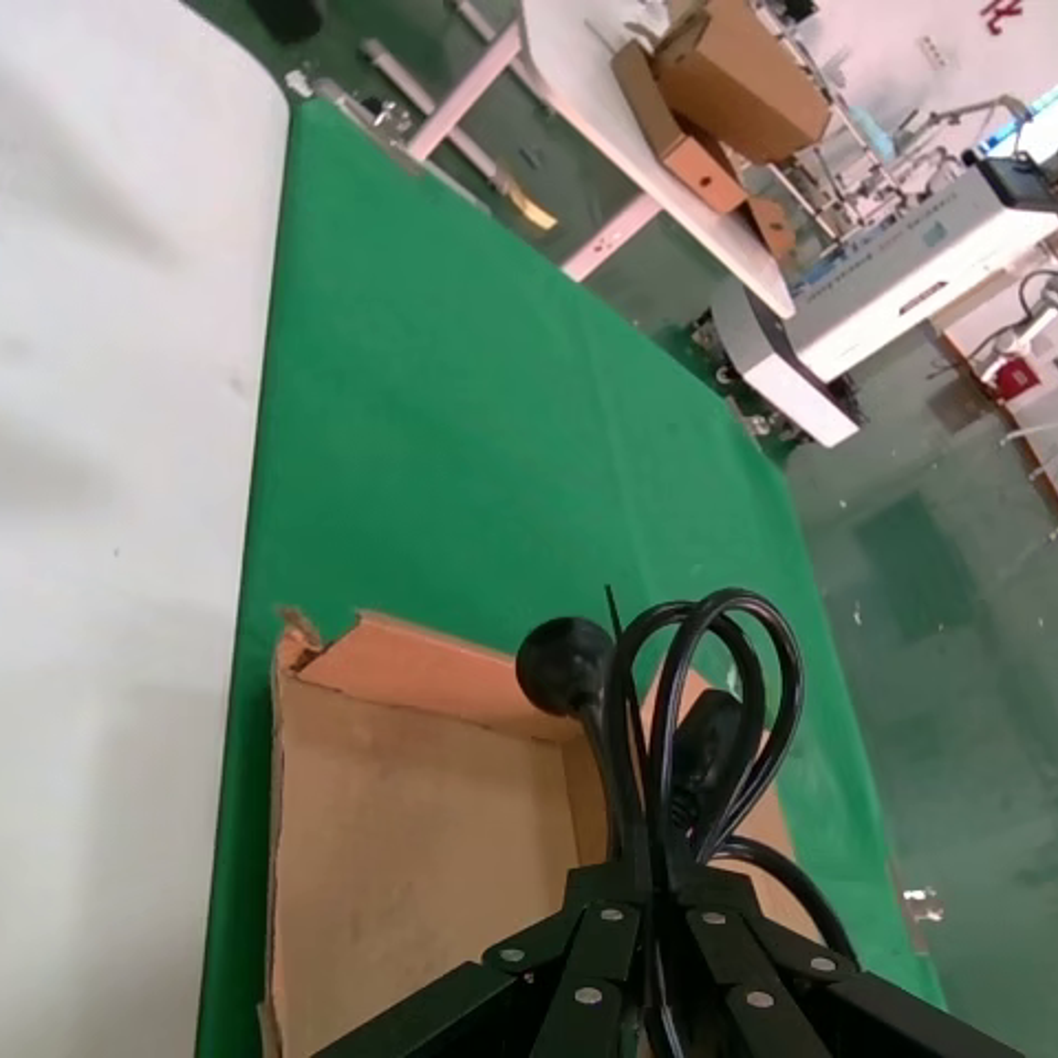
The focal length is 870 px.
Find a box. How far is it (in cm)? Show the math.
Pixel: (686, 153)
Opposite edges: (612, 55), (734, 209)
Size in the image = sqrt((734 - 612)^2 + (209 - 55)^2) = 196 px
Actual size ≈ 29.7 cm
Depth = focal length * actual size / size in the image = 870 * 29.7 / 196 = 131.8 cm
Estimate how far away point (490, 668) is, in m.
0.393
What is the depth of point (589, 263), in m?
1.340
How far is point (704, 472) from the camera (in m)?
0.837
